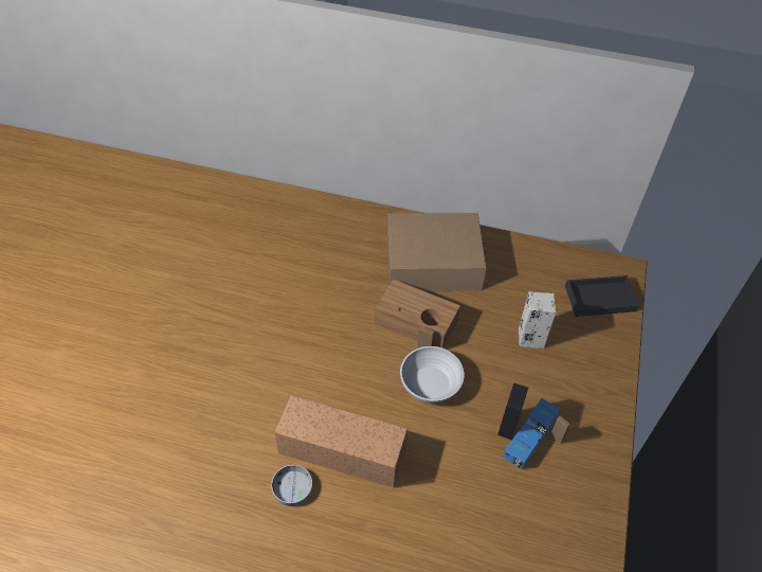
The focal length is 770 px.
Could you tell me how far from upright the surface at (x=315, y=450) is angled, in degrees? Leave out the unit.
0
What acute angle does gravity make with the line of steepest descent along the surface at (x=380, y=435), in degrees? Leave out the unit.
90
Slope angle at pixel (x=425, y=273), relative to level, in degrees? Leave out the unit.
89
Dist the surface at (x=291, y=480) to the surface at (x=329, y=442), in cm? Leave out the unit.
8
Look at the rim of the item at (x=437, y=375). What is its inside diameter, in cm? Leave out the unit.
9
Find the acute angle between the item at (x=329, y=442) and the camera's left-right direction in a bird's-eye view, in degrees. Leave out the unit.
17
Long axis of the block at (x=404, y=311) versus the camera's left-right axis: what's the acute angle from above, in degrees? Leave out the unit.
26
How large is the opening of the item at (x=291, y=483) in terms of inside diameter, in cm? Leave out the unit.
5
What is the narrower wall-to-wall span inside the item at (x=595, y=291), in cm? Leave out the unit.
6
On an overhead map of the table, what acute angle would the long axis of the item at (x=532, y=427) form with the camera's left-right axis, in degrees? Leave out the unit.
54
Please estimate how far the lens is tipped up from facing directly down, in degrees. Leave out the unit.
38
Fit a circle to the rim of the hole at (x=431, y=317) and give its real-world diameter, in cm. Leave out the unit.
3
